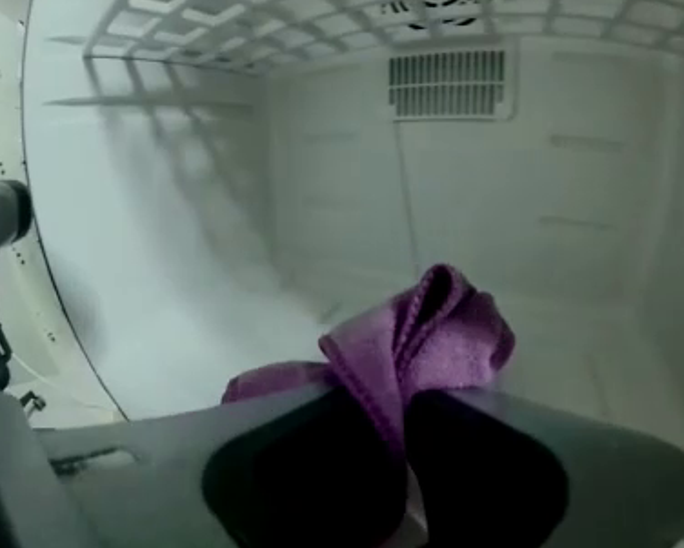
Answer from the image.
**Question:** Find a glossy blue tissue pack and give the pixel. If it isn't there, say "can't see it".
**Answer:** can't see it

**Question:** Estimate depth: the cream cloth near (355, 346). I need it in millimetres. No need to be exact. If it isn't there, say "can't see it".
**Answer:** can't see it

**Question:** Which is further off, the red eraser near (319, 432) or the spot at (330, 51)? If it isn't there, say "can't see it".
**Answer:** can't see it

**Question:** Give an estimate of the distance between the vent grille near (450, 79) and the spot at (493, 175). I need it in millimetres. No need to be exact. If it isn't there, say "can't see it".
**Answer:** The straight-line distance between the vent grille near (450, 79) and the spot at (493, 175) is 78 millimetres.

**Question:** Find the depth of the spot at (637, 164). I need it in millimetres. No need to be exact.
**Answer:** The z-distance from the camera to the spot at (637, 164) is 107 millimetres.

